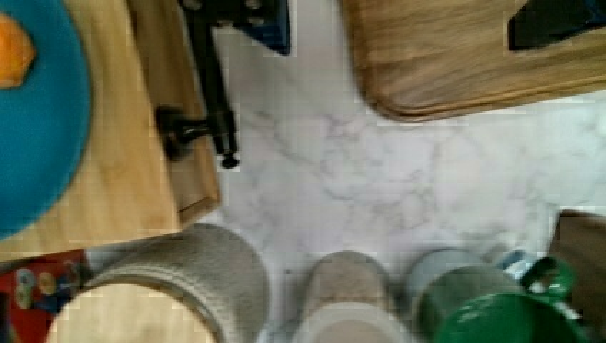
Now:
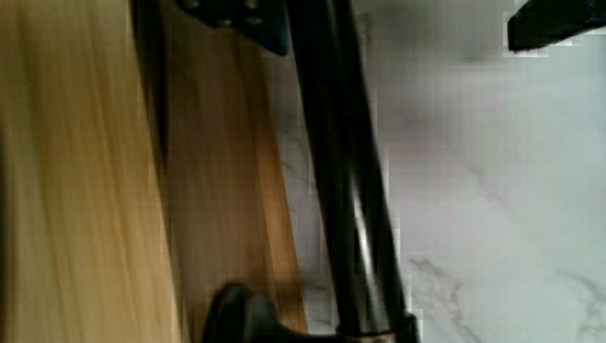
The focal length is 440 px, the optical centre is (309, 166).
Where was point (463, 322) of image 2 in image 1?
[278, 137]
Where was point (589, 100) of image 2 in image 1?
[330, 35]
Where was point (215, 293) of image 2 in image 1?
[161, 106]
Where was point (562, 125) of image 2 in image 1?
[319, 46]
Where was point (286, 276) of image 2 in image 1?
[196, 118]
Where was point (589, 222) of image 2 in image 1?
[330, 90]
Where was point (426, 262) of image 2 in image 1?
[263, 112]
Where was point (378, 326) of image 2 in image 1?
[219, 111]
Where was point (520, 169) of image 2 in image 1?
[302, 67]
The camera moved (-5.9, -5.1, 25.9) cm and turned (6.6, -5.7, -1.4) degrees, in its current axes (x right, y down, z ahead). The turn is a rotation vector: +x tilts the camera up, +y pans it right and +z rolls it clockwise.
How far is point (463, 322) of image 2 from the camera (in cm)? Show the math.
In image 1: (278, 137)
Lens distortion: small
With the camera's turn undone = (278, 137) rotated by (-6.6, 5.7, 1.4) degrees = (322, 188)
Disparity in x = 322 − 463 = -141 px
Pixels from centre = 322 − 309 = 13 px
Depth = (focal length × move right − pixels from centre × move ahead) ÷ disparity = (440 × (-5.9) − 13 × 25.9) ÷ (-141) = (-2596 − 336.7) ÷ (-141) = -2932.7 ÷ (-141) = 20.8 cm
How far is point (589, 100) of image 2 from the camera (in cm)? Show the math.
In image 1: (330, 35)
Lens distortion: small
With the camera's turn undone = (330, 35) rotated by (-6.6, 5.7, 1.4) degrees = (376, 89)
Disparity in x = 376 − 589 = -213 px
Pixels from centre = 376 − 309 = 67 px
Depth = (focal length × move right − pixels from centre × move ahead) ÷ disparity = (440 × (-5.9) − 67 × 25.9) ÷ (-213) = (-2596 − 1735.3) ÷ (-213) = -4331.3 ÷ (-213) = 20.3 cm
